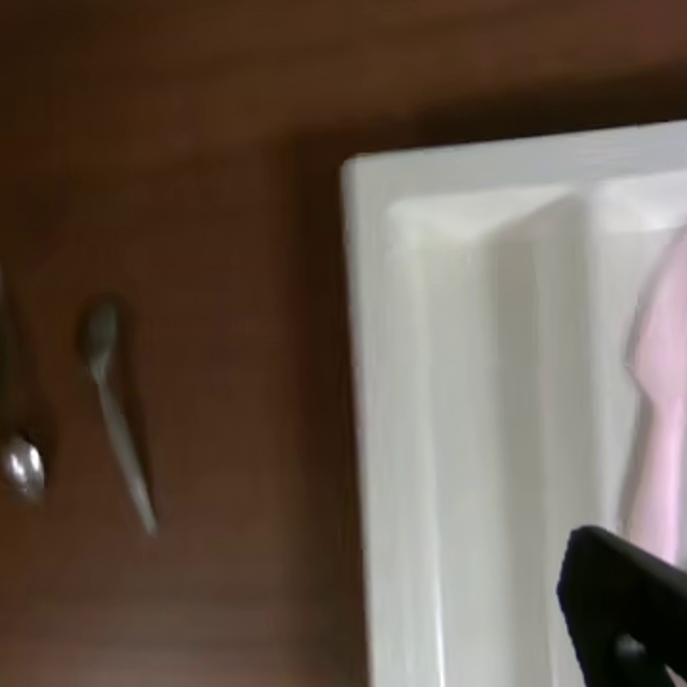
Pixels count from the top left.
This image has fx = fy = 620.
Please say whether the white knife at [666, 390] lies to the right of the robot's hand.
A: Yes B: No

A

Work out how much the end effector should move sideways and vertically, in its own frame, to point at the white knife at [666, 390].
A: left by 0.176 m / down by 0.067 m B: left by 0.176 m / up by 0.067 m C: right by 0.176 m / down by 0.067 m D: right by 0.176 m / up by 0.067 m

C

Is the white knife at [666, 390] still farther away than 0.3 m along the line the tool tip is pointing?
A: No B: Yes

A

